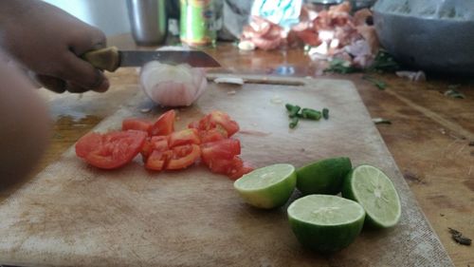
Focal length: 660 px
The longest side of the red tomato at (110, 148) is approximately 5.8cm.
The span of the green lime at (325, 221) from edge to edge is 5.0cm.
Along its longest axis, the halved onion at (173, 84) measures 6.8cm.
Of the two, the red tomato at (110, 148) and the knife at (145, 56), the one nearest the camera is the red tomato.
